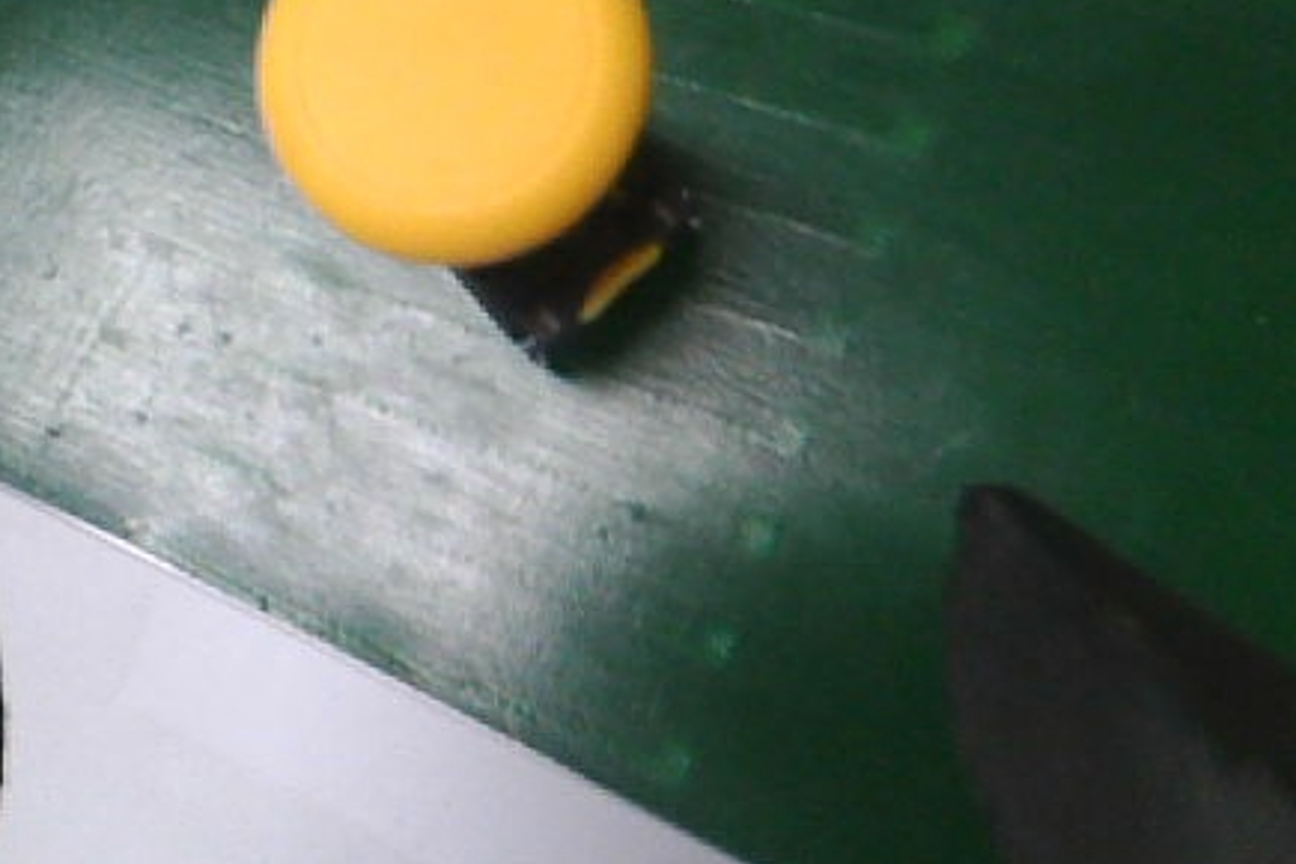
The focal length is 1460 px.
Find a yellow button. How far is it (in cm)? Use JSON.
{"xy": [454, 43], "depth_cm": 13.8}
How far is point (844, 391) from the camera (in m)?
0.196
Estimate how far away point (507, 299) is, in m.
0.181
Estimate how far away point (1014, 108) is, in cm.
20.1
